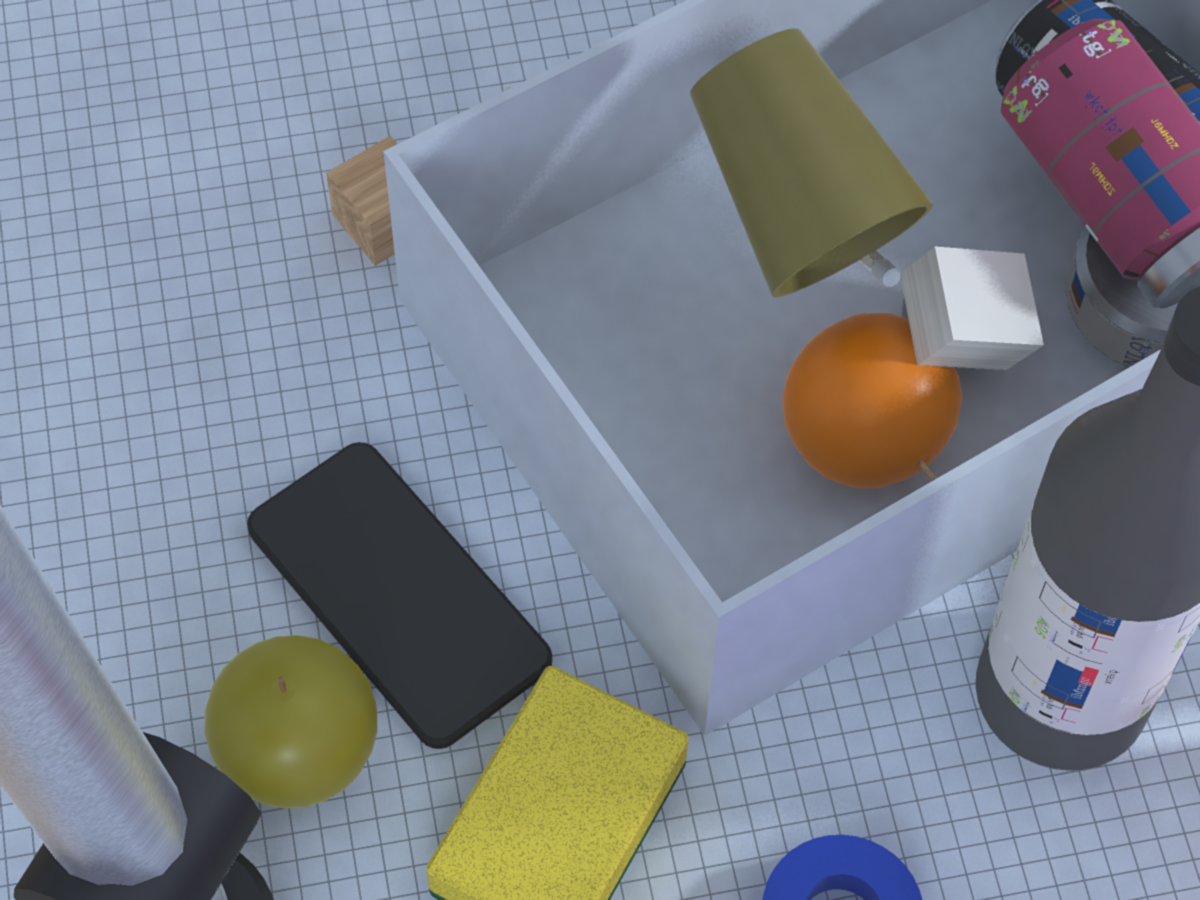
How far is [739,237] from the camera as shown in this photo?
1199 millimetres

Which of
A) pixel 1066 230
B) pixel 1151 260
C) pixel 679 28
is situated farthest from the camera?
pixel 1066 230

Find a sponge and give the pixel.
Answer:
(560,799)

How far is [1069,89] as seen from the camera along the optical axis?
1058 mm

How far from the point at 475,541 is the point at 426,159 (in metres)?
0.171

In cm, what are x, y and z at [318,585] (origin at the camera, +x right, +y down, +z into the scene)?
(-12.3, 5.9, 110.1)

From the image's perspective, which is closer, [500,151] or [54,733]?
[54,733]

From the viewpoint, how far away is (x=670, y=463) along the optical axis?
1.139m

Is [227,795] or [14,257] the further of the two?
[14,257]

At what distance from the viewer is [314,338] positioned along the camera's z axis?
3.846 ft

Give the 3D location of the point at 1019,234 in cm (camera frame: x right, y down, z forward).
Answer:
(20.1, -10.3, 120.1)

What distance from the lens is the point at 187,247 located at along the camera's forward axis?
119.6cm

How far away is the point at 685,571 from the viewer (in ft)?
3.225

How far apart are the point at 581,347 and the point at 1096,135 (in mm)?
259

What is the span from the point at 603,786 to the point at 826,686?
11.7 centimetres

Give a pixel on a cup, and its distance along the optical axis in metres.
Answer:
(802, 162), 1.035 metres

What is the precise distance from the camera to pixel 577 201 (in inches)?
47.00

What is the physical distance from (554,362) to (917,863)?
0.940 ft

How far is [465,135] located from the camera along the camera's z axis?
1095mm
